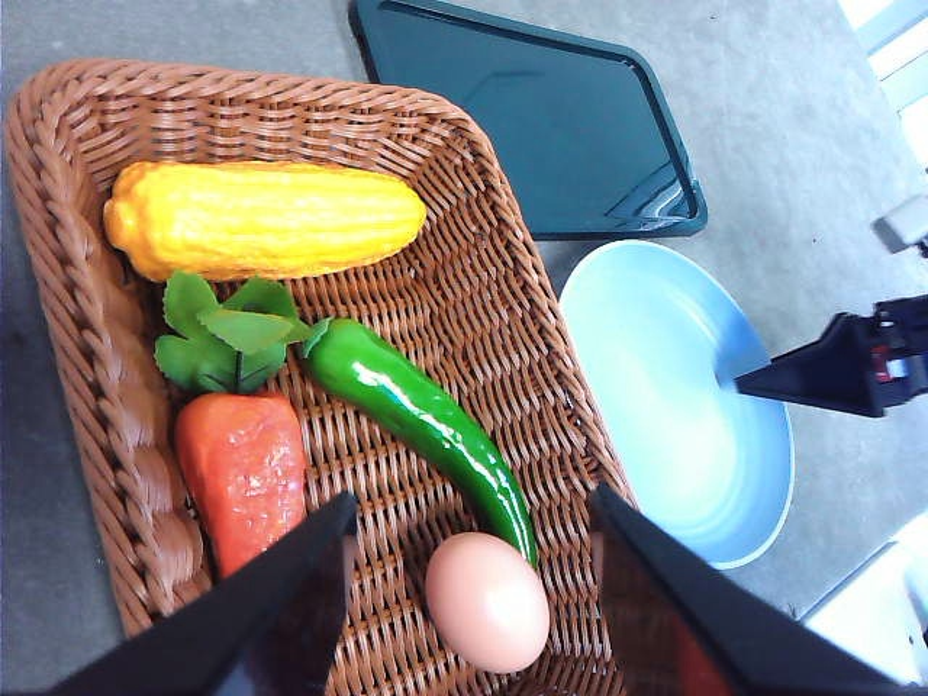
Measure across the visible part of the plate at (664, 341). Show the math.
Real size ~ 20.6 cm
Opposite edges: (625, 241), (756, 556)
Size in the image = sqrt((756 - 625)**2 + (556 - 241)**2) = 341 px
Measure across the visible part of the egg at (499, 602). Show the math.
Real size ~ 4.6 cm
Opposite edges: (428, 602), (545, 602)
Size in the image = 545 - 428 = 117 px
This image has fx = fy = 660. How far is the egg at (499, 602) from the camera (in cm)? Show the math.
Distance = focal length * real size / size in the image = 660 * 4.6 / 117 = 25.9 cm
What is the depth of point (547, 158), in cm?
43.9
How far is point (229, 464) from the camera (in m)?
0.22
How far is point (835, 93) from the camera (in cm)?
80.0
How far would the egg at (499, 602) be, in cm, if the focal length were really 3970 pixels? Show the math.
Distance = focal length * real size / size in the image = 3970 * 4.6 / 117 = 156.1 cm
